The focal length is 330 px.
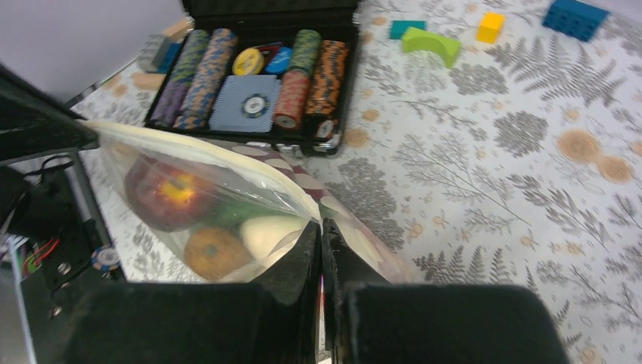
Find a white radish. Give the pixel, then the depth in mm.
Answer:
(269, 231), 185 mm

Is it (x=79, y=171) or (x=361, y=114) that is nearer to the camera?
(x=361, y=114)

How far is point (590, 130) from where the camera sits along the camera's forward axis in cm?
36.4

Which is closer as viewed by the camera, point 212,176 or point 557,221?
point 212,176

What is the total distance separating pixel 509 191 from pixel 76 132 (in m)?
0.412

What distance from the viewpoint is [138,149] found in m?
0.217

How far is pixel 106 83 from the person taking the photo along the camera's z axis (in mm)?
596

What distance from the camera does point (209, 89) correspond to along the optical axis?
0.471 metres

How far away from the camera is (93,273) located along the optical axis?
43.4cm

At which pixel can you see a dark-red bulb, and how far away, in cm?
(163, 193), 21.8 cm

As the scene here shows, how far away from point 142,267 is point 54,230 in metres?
0.157

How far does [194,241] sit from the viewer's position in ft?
0.719

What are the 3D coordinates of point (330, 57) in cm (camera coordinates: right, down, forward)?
(0.9, -17.3, 44.0)

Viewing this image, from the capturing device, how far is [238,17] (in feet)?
1.701

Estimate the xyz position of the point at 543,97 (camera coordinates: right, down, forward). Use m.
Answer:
(0.266, -0.107, 0.393)

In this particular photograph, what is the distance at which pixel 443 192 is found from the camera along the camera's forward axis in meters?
0.374

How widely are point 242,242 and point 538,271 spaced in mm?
293

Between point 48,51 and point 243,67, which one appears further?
point 48,51

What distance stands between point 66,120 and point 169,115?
23.0cm
